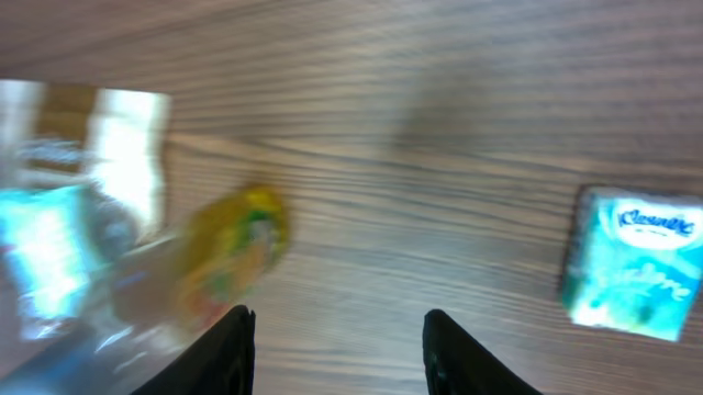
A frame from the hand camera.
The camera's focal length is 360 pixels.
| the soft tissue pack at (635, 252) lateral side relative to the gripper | right |
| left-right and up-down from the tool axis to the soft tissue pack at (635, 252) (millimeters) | right by 145, down by 29 |
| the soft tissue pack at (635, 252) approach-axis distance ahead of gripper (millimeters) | 79 |
